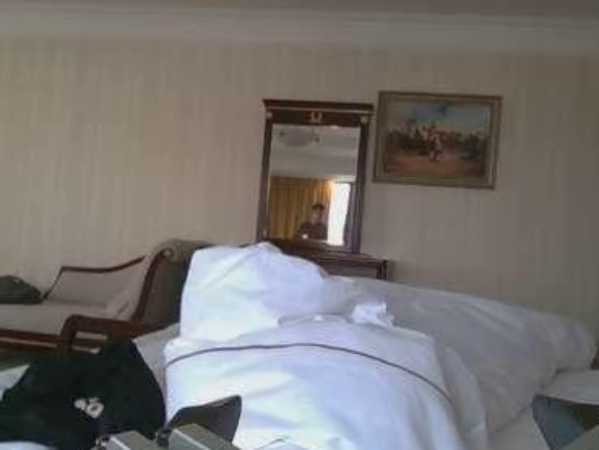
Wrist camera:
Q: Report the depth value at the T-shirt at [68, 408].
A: 1.01 m
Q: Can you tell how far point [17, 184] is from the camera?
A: 4.71 m
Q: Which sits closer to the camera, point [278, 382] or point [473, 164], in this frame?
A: Point [278, 382]
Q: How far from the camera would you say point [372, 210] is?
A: 4.18 m
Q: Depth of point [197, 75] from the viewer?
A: 4.48 m
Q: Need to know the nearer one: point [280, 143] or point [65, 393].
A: Point [65, 393]
